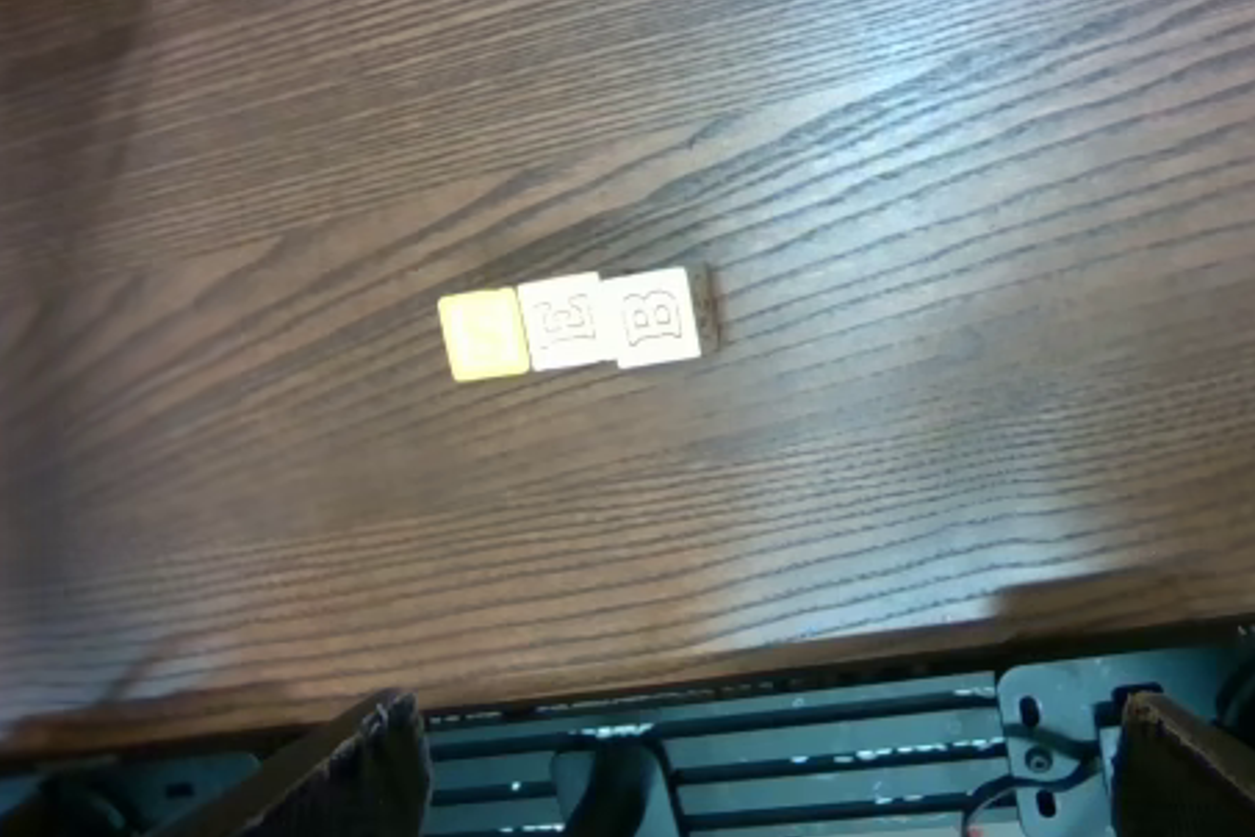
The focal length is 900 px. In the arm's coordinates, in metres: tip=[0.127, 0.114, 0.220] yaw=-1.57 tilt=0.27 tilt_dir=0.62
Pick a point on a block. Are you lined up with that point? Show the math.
Block: pixel (480, 317)
Going straight down, the gripper lands at: (871, 376)
Gap right in the picture ~ -0.134 m
Gap up in the picture ~ 0.020 m
Picture right, in the arm's axes = (cos(yaw), sin(yaw)) = (cos(-1.57), sin(-1.57)) = (0.001, -1.000)
Picture up, in the arm's axes = (-sin(yaw), cos(yaw)) = (1.000, 0.001)
Move = gap right * picture right + gap up * picture up = -0.134 * (0.001, -1.000) + 0.020 * (1.000, 0.001) = (0.020, 0.134) m
Target = tip + move = (0.127, 0.114) + (0.020, 0.134) = (0.147, 0.248) m
Length of the move = sqrt(0.020**2 + 0.134**2) = 0.135 m
Lined up (within 0.02 m)? 0.135 >= 0.02, so no
